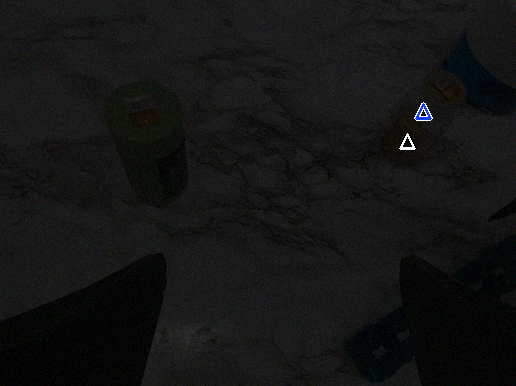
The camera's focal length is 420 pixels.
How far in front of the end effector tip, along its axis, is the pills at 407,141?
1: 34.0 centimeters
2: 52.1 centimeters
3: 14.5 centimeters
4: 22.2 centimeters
4
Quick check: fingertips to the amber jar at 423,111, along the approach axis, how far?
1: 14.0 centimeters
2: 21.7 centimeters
2
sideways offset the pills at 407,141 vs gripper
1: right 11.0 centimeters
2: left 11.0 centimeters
1
